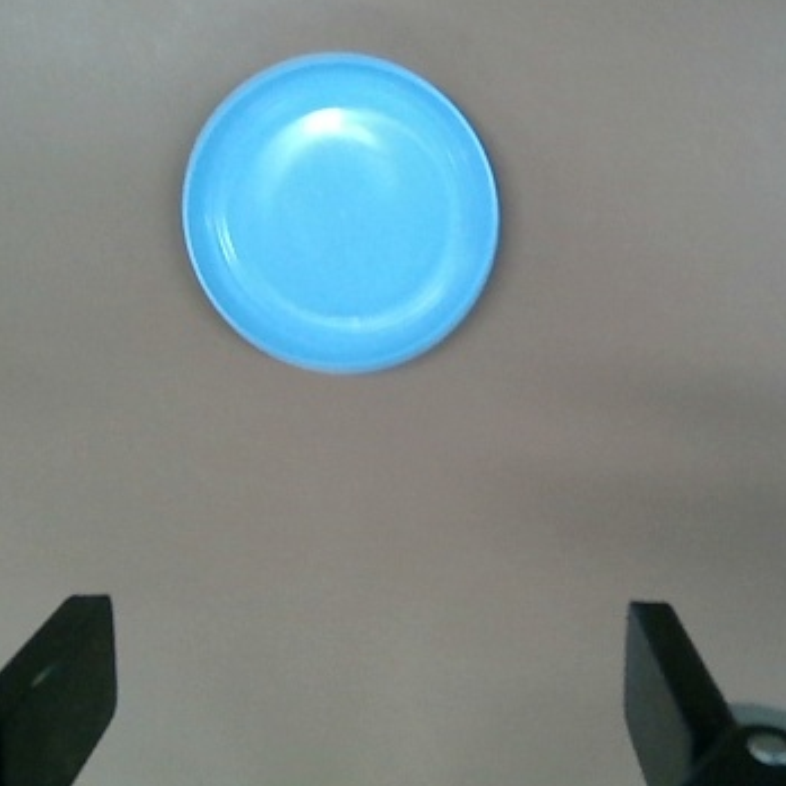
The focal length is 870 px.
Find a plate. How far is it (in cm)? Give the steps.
Location: (343, 206)
Opposite edges: (341, 55), (341, 372)
Apparent span = 372 - 55 = 317 px
True span ≈ 20.1 cm
Depth = focal length * true span / apparent span = 870 * 20.1 / 317 = 55.2 cm
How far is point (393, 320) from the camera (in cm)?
57.0
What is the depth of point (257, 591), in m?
0.615
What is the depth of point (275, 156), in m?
0.551
